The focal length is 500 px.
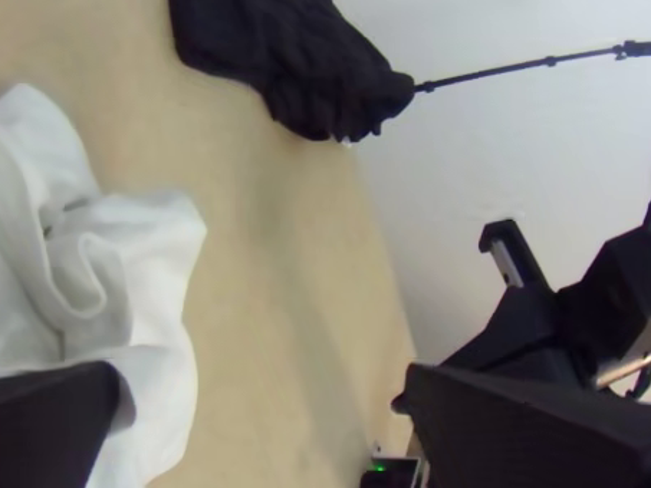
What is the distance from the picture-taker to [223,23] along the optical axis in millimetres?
295

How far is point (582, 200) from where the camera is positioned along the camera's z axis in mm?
1572

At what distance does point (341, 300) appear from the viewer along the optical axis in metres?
0.477

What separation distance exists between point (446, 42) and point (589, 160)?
2.044 ft

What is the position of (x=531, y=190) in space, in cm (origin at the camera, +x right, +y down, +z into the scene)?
(72.2, -18.7, 162.6)

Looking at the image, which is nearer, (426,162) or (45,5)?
(45,5)

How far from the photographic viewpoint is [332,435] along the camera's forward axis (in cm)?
42.3

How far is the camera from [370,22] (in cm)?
156.0

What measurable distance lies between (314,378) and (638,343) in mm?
268

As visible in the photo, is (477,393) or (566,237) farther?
(566,237)

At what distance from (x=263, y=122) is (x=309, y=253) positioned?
11.8 centimetres

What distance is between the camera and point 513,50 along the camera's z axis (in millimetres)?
1423

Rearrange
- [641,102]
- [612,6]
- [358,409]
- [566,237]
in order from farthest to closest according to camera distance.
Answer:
[566,237]
[641,102]
[612,6]
[358,409]

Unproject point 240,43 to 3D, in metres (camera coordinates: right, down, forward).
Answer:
(-0.054, -0.136, 0.313)

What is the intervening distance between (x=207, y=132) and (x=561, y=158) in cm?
152.7

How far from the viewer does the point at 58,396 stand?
0.075 meters

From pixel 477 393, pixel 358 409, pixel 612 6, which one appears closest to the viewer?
pixel 477 393

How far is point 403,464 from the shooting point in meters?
0.473

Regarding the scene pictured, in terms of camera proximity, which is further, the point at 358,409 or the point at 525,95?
the point at 525,95

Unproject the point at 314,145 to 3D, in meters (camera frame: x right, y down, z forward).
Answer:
(-0.010, -0.094, 0.468)

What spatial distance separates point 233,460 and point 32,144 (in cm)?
22.6

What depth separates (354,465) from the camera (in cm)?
45.9

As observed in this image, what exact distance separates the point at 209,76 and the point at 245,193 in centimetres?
8.6
